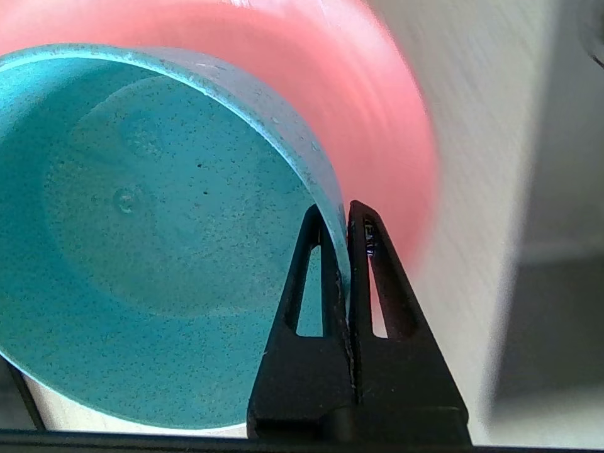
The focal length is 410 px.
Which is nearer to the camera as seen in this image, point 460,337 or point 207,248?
point 207,248

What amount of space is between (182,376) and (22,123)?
0.116m

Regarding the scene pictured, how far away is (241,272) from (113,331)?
0.062 metres

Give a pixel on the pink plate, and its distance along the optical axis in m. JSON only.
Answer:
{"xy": [371, 107], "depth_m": 0.187}

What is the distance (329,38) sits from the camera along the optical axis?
0.569 ft

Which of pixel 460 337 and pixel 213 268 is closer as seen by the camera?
pixel 213 268

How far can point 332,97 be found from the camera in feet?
0.604

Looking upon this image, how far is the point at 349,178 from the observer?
19.8 centimetres

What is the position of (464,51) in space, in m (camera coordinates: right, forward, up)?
(0.073, 0.186, 0.079)

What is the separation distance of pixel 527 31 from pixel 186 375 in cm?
21.7

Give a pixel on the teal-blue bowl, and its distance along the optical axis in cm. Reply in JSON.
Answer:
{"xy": [106, 239], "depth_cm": 17.8}

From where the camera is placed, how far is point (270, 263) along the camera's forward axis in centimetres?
18.2

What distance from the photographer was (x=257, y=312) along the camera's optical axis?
0.622 ft

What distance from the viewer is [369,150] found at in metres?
0.194

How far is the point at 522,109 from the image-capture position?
20.1 centimetres

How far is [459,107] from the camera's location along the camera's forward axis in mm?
195

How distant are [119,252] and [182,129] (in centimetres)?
6.3

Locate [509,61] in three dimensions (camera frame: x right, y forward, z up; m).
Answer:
(0.096, 0.191, 0.077)
